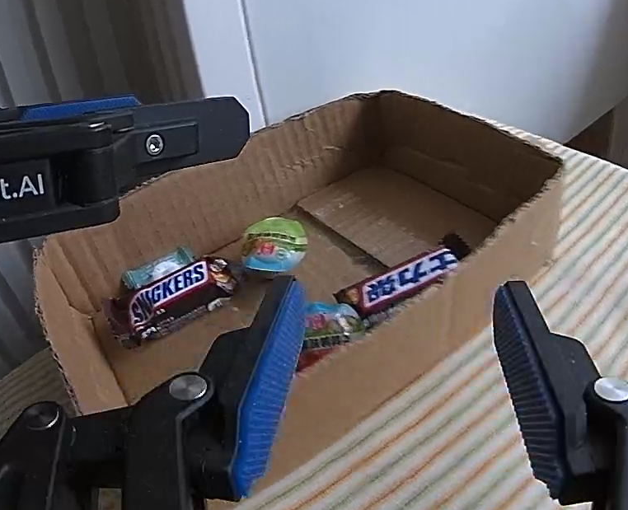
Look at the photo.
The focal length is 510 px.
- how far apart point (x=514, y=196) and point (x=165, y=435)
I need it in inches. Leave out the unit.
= 10.0
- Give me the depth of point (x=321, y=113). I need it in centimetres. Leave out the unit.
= 33.2
